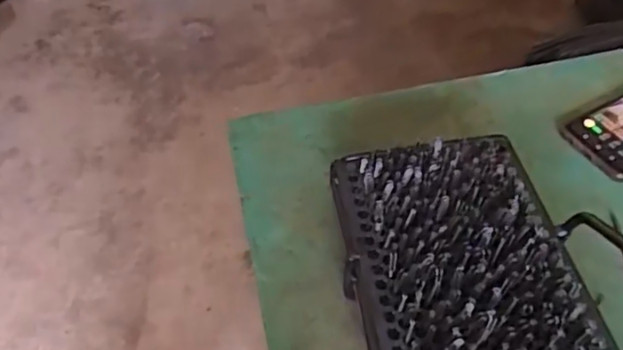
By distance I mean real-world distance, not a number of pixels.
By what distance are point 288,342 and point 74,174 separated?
43.13 inches

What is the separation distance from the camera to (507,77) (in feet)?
1.999

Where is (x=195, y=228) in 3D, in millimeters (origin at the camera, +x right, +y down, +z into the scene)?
(-267, 123, 1296)

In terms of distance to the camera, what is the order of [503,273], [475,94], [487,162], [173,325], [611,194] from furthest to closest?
1. [173,325]
2. [475,94]
3. [611,194]
4. [487,162]
5. [503,273]

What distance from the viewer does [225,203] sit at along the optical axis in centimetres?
134.4

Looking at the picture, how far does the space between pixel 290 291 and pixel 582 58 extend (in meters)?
0.415

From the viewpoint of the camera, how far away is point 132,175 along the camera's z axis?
1.362 m

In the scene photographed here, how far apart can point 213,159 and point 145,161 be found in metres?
0.168

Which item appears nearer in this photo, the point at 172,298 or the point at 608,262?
the point at 608,262

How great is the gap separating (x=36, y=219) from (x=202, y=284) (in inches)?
17.13

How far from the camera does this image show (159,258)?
1.198 meters

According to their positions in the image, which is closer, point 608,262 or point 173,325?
point 608,262

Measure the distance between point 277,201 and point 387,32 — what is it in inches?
48.25

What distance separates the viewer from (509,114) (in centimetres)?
57.1

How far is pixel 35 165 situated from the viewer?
4.541ft

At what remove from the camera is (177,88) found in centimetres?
171.3

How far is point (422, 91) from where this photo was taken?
60.0cm

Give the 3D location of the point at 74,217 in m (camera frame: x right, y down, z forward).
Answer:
(-0.564, 0.100, 1.316)

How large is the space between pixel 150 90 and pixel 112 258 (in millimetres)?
551

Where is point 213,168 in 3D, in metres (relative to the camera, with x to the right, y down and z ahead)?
(-0.243, -0.017, 1.389)

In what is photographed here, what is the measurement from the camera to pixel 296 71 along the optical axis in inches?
64.04

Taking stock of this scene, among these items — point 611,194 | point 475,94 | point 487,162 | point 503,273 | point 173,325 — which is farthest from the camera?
point 173,325
